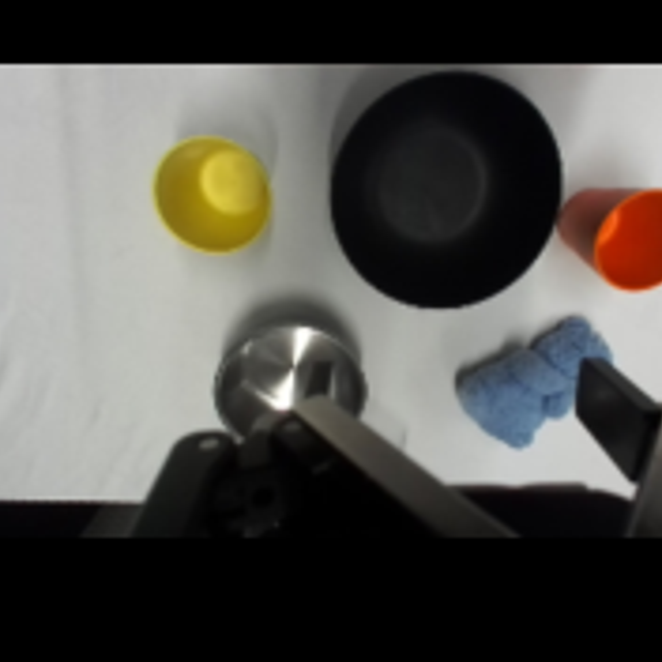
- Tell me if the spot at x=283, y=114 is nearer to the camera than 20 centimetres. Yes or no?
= no
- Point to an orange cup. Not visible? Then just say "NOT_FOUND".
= x=633, y=238
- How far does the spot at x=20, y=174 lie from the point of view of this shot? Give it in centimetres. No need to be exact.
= 38
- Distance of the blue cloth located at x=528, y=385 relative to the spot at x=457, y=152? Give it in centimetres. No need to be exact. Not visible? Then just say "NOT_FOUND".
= 22
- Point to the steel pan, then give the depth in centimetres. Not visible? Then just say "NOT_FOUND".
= x=291, y=370, 44 centimetres
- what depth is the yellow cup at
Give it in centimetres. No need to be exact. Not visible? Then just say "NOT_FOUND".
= 38
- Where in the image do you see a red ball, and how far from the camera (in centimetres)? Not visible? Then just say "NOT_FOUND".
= NOT_FOUND
